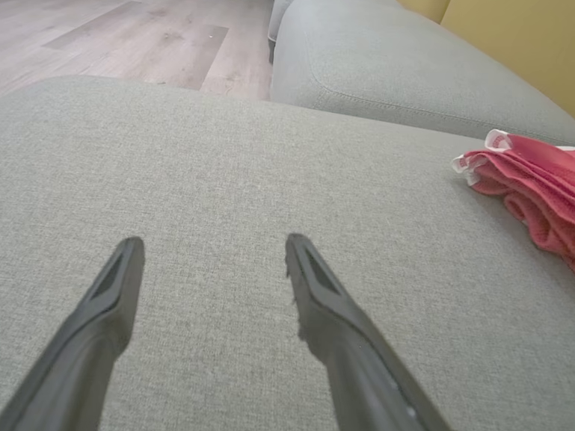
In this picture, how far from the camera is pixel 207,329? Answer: 0.189 m or so.
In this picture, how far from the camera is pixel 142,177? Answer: 0.266 m or so.
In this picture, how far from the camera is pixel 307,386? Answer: 0.183 m or so.
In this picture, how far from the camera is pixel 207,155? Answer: 0.309 m or so.
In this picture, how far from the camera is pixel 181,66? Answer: 1.561 m or so.
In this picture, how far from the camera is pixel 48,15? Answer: 1.769 m or so.
